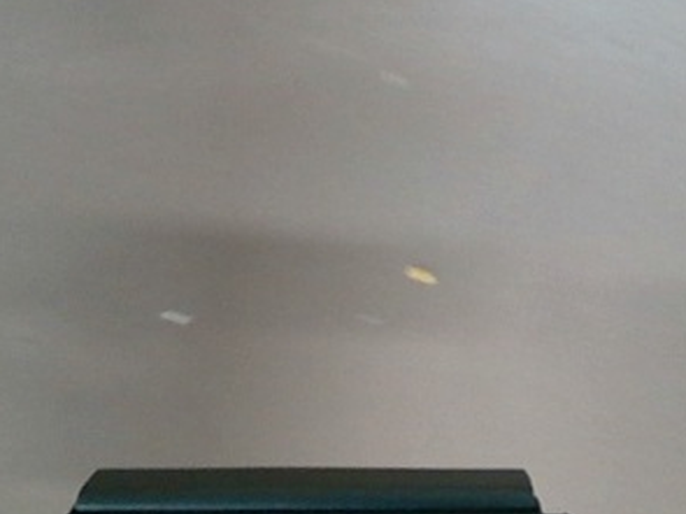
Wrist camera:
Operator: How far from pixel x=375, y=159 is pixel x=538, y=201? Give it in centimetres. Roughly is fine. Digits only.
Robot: 5
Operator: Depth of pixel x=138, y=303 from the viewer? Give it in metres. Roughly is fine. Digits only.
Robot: 0.30
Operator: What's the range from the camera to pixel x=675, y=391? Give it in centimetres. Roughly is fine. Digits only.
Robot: 30
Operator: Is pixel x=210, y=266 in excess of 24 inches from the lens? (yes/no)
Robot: no
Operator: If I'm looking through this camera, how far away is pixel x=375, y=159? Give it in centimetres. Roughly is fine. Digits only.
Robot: 28
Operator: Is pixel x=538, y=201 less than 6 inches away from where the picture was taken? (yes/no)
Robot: no
